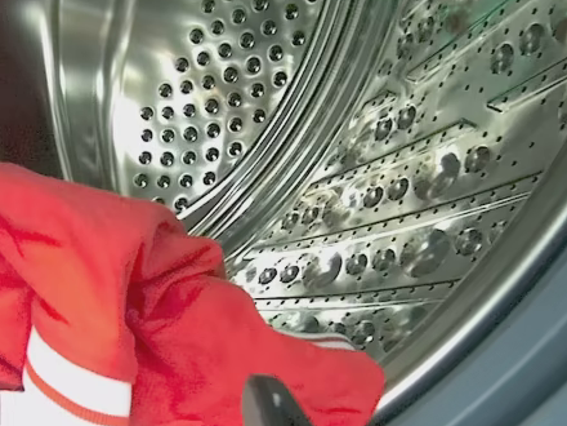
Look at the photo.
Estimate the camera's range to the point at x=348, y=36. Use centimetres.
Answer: About 43.5 cm.
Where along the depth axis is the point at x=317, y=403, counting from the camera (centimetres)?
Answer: About 17.7 cm.
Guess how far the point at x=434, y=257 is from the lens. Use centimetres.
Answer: About 33.7 cm.
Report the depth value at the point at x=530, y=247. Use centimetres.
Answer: About 18.3 cm.
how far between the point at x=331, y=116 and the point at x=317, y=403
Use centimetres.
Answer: About 29.0 cm.
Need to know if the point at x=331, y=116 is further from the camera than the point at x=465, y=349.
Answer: Yep.
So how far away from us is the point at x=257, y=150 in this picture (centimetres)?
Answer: About 45.2 cm.
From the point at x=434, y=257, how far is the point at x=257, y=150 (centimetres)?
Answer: About 16.1 cm.
